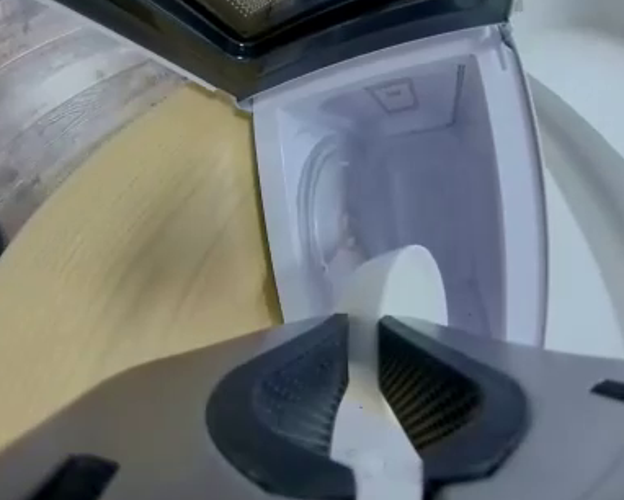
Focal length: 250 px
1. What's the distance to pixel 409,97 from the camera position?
27.3 cm
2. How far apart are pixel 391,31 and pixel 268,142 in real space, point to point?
15.1 cm
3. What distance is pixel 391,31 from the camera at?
12.0 cm
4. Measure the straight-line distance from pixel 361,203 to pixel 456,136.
20.2 cm
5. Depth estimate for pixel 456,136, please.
33.5 cm
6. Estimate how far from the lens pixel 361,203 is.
38.6 cm
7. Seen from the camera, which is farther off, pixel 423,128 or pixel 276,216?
pixel 423,128
